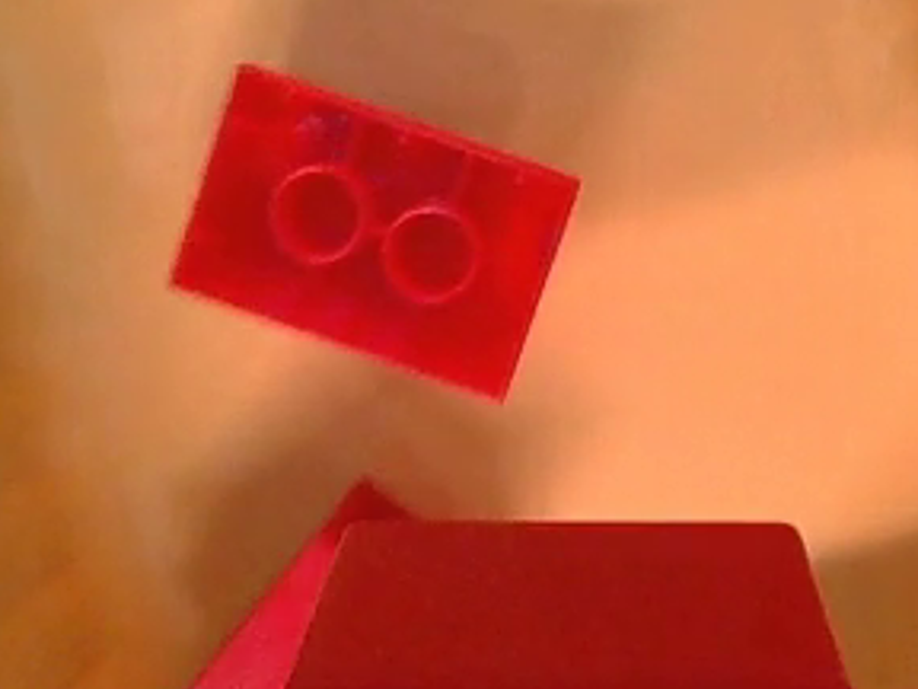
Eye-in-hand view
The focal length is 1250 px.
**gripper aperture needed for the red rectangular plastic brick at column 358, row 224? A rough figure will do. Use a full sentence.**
Measured across, the red rectangular plastic brick at column 358, row 224 comes to 0.03 meters.

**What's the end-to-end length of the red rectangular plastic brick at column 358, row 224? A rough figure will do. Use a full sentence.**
Measured end to end, the red rectangular plastic brick at column 358, row 224 is approximately 0.05 meters.

